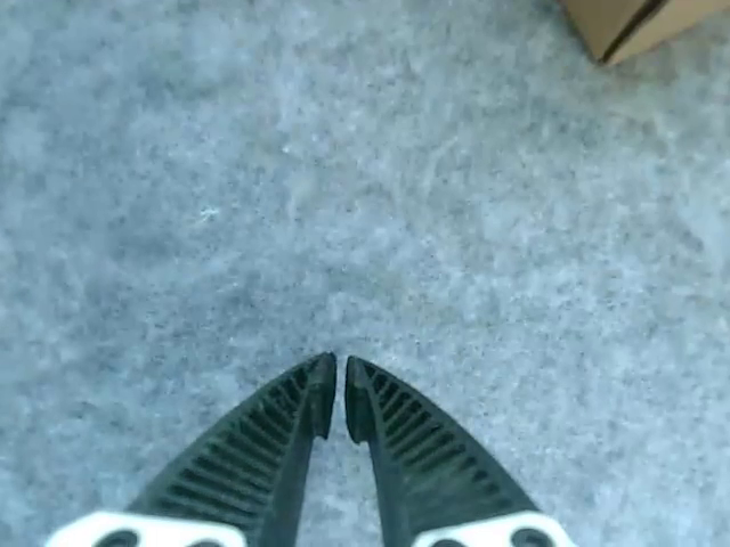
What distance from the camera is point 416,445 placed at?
0.318 ft

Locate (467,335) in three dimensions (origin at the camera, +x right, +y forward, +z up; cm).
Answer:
(2.4, 14.0, -1.7)

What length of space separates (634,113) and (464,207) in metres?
0.057

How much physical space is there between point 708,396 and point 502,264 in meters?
0.066

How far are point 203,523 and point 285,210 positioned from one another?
0.086 m

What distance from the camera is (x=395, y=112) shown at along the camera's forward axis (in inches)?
5.73

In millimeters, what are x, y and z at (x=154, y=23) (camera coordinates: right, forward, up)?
(-65, 148, 72)

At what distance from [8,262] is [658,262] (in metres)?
0.178

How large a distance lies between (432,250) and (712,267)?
3.08 inches

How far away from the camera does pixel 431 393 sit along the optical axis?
137 millimetres

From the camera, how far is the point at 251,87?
0.478 feet

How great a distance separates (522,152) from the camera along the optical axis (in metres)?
0.147

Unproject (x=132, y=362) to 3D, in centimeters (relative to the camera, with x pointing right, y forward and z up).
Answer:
(-6.5, 13.6, -2.3)

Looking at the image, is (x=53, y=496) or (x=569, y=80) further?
(x=569, y=80)

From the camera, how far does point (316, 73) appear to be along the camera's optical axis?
146mm

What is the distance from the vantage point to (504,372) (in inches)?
5.47

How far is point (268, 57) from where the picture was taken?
0.147 meters

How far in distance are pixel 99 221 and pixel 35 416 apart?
53mm

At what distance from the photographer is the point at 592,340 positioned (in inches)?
5.56
